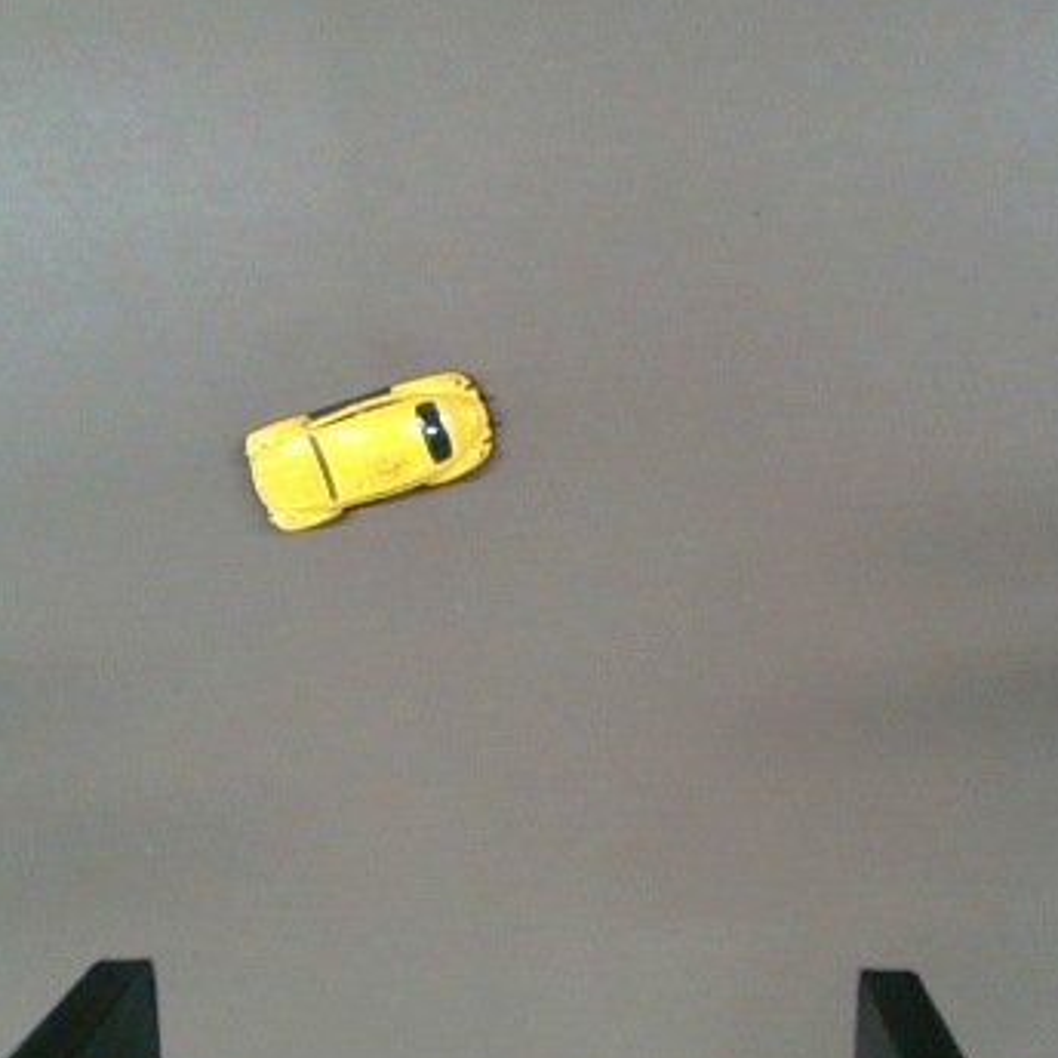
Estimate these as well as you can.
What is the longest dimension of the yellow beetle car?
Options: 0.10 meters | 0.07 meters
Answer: 0.10 meters
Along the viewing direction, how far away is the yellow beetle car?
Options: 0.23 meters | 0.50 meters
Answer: 0.50 meters
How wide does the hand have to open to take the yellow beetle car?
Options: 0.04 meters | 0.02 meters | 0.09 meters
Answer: 0.04 meters
